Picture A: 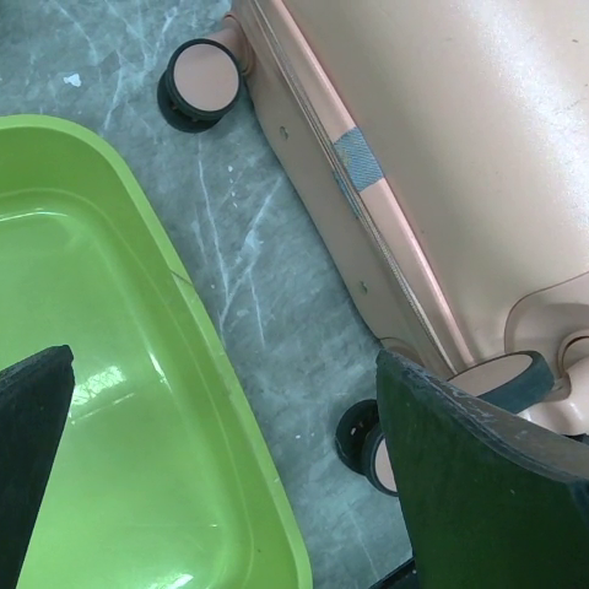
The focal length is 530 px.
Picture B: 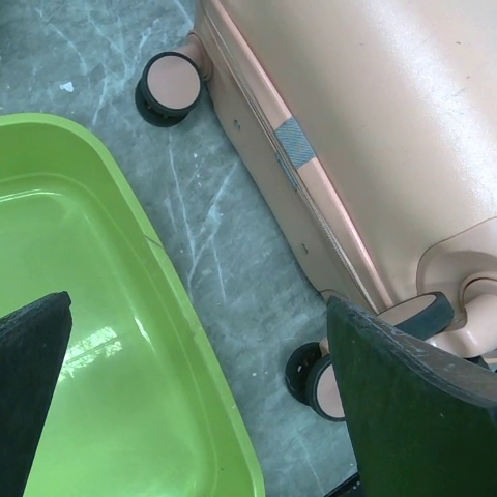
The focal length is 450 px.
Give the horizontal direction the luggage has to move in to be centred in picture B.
left

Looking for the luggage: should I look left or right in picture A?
right

